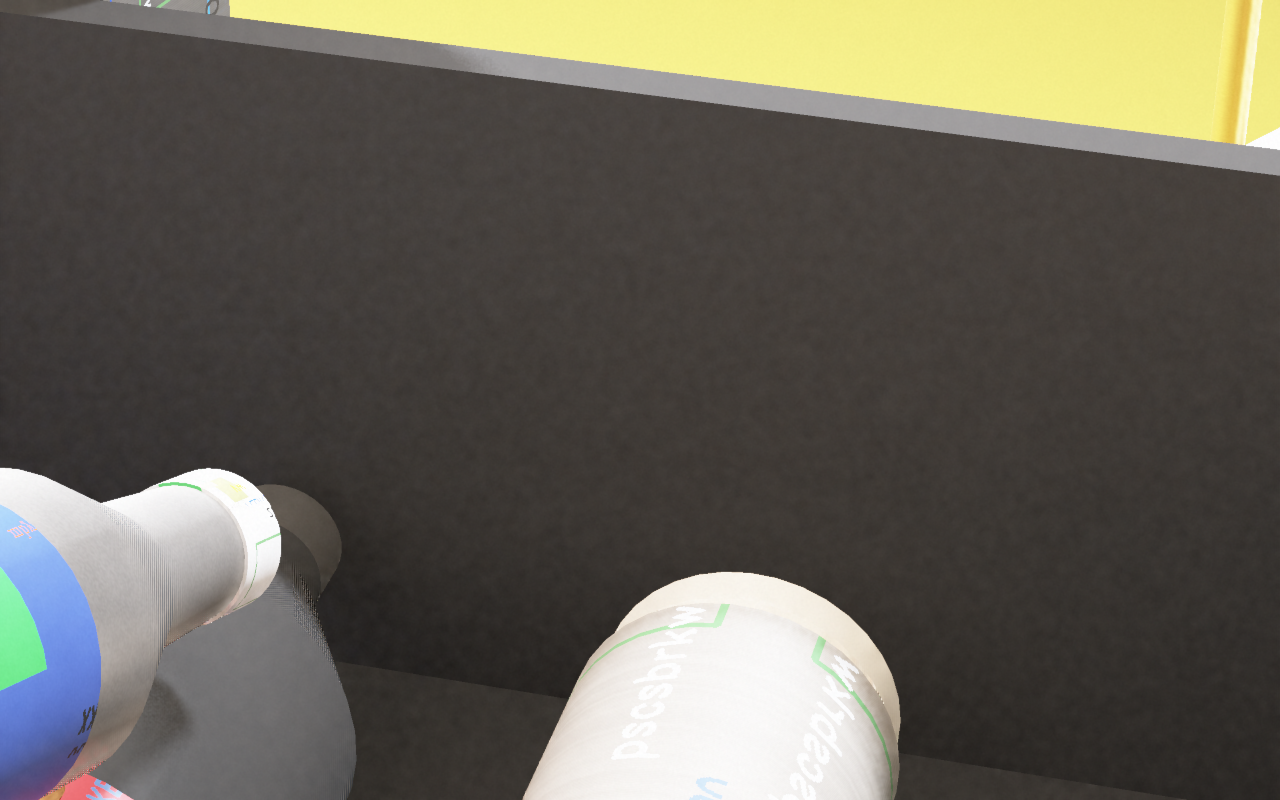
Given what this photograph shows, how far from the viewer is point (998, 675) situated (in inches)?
33.46

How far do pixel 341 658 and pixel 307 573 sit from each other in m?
0.062

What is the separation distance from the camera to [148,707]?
730mm

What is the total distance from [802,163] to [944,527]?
97mm

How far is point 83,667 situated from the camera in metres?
0.611

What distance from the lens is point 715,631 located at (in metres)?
0.776

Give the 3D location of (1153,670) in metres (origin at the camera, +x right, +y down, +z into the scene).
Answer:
(0.121, 0.064, 0.839)

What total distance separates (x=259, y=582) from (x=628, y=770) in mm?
85

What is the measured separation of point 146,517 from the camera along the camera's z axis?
685mm

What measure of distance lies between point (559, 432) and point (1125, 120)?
2.051 metres

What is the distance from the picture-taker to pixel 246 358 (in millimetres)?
858

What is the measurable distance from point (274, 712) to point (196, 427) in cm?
13.5

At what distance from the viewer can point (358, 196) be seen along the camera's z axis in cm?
82.8

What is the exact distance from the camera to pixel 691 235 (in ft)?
2.664

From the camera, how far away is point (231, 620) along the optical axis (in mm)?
762

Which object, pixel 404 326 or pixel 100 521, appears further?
pixel 404 326

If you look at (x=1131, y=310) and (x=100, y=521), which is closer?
(x=100, y=521)

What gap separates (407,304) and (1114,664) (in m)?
0.187

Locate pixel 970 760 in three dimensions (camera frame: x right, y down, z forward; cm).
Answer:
(8.0, 8.7, 86.4)

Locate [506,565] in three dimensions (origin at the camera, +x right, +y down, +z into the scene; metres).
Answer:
(-0.032, 0.040, 0.869)
